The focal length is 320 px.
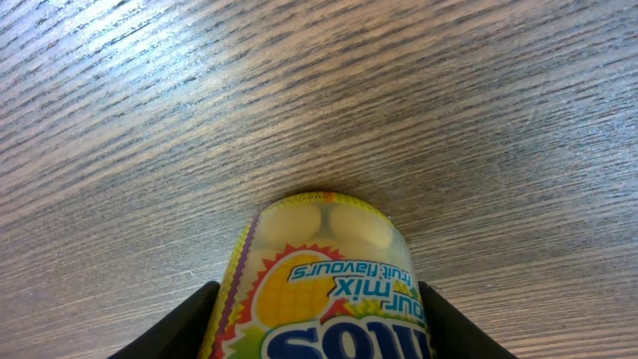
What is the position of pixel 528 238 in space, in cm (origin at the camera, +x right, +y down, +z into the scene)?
(6.9, 1.9, 10.4)

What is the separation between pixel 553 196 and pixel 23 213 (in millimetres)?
180

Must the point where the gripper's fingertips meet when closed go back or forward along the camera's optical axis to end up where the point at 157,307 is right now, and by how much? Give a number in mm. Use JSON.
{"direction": "forward", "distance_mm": 48}

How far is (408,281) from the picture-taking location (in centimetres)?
8.1

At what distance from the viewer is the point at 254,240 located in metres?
0.089

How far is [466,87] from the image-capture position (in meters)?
0.080

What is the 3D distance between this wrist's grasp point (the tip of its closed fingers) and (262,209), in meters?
0.031

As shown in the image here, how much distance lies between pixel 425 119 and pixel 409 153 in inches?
0.42

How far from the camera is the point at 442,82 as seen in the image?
0.080 meters

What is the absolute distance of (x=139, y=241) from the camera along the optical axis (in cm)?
12.1

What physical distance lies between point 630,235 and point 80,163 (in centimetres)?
17.5

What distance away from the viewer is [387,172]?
3.74 inches

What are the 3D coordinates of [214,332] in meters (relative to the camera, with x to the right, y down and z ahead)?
(-0.022, 0.034, 0.071)

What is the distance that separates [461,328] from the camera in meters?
0.065

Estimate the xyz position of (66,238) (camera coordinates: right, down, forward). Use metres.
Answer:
(-0.096, 0.023, 0.124)

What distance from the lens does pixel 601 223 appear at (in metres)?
0.098

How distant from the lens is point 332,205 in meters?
0.092

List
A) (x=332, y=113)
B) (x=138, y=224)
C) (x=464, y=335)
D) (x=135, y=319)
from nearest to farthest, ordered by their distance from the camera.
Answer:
(x=464, y=335), (x=332, y=113), (x=138, y=224), (x=135, y=319)

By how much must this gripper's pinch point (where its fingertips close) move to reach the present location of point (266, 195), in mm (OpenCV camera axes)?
(-16, -29, 9)

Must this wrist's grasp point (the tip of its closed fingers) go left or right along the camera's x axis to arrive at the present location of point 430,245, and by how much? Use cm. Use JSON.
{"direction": "right", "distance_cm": 3.9}

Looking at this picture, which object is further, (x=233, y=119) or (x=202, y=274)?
(x=202, y=274)

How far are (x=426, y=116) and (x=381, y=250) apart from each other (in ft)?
0.122

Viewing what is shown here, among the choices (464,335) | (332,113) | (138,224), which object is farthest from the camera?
(138,224)

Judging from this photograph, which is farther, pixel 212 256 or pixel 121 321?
pixel 121 321

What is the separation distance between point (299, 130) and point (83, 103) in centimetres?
6.3

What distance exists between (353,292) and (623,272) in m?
0.102

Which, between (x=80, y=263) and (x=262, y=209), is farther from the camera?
(x=80, y=263)
